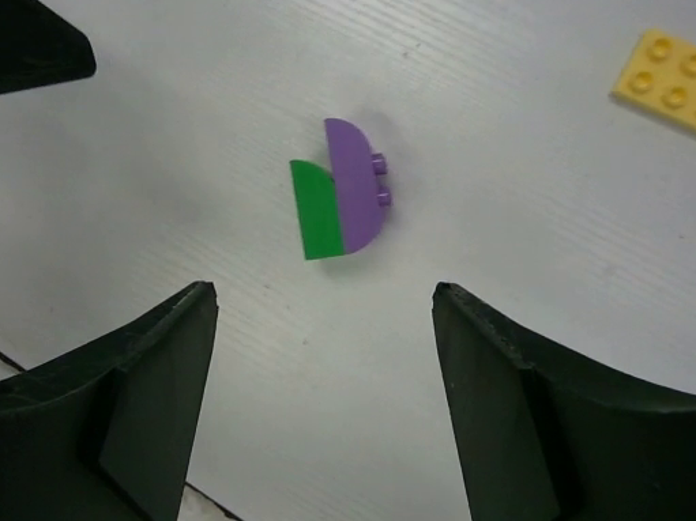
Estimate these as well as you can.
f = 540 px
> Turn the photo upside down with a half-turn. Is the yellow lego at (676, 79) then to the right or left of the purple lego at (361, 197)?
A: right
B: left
B
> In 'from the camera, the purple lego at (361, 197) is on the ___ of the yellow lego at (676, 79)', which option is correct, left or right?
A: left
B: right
A
